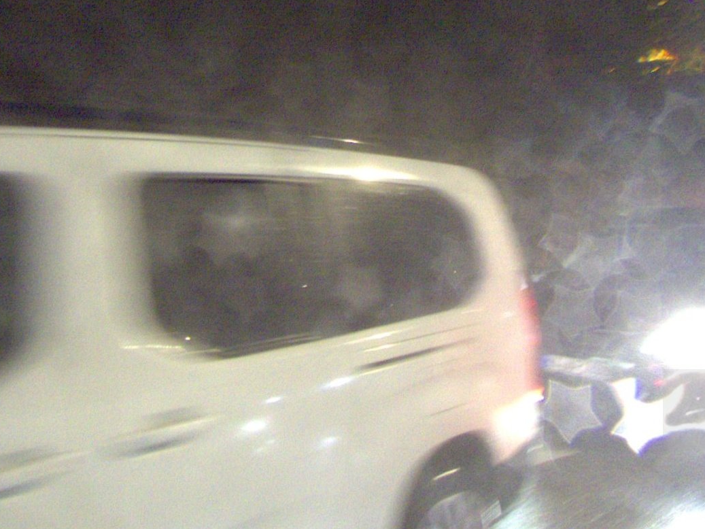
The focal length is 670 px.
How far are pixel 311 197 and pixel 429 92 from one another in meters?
14.4

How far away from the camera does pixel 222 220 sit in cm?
190

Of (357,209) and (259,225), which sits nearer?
(259,225)

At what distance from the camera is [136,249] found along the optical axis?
1691mm

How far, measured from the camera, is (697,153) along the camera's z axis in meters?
25.3

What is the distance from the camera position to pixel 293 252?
2104mm

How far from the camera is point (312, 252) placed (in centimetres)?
214

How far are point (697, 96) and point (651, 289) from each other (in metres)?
24.4

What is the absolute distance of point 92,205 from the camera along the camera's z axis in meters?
1.49

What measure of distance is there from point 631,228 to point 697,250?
99 cm

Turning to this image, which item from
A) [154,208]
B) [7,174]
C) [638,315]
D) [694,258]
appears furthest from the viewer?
[694,258]

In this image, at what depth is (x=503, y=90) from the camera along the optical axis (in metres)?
21.8

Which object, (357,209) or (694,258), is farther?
(694,258)

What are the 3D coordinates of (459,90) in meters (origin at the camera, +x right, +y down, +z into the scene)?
(2.79, -4.44, 18.09)

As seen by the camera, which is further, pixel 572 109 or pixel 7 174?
pixel 572 109

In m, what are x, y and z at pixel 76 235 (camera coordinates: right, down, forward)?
(-0.66, -0.07, 1.54)

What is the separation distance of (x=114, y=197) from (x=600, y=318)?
4553 mm

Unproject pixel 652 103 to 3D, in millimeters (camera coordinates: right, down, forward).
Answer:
(11145, -5897, 26611)

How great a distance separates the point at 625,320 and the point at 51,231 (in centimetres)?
458

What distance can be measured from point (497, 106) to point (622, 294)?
14432 millimetres

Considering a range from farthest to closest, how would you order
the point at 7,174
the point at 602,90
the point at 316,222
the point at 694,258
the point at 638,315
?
the point at 602,90, the point at 694,258, the point at 638,315, the point at 316,222, the point at 7,174

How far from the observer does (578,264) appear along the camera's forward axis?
636 cm

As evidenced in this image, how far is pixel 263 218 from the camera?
1989 mm
